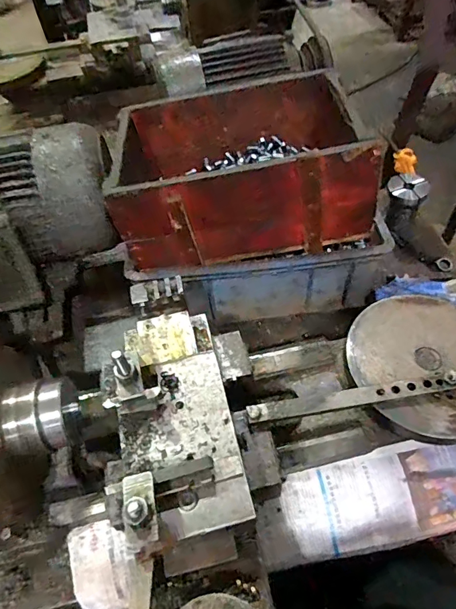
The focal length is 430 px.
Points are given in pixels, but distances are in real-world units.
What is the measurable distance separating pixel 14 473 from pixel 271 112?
0.639m

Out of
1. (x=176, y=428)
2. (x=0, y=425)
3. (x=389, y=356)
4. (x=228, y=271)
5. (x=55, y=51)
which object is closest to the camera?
(x=0, y=425)

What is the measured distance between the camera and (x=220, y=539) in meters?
0.405

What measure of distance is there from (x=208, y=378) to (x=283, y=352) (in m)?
0.132

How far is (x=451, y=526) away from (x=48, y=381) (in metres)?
0.508

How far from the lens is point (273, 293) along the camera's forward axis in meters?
0.707

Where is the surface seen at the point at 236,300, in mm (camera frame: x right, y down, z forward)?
(14, -7, 711)

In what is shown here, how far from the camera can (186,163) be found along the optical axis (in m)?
0.743

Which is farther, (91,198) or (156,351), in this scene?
(91,198)

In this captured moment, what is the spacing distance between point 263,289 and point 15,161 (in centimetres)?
39.9

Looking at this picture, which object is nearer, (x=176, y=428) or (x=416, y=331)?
(x=176, y=428)

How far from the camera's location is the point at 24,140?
603mm

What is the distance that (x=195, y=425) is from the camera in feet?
1.427

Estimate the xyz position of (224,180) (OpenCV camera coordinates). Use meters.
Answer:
(-0.005, -0.160, 0.563)

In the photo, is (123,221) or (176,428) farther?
(123,221)

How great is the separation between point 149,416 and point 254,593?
18.6 cm

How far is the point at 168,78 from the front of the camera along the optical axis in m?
0.820

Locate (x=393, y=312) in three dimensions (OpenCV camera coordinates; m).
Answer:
(0.214, 0.011, 0.562)

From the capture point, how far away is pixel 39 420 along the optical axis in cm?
39.5

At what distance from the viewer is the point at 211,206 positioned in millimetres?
589

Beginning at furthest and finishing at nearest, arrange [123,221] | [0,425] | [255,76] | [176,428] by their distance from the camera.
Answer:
[255,76] > [123,221] > [176,428] > [0,425]

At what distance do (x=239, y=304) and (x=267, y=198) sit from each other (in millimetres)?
201

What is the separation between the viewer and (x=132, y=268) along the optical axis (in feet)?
2.081
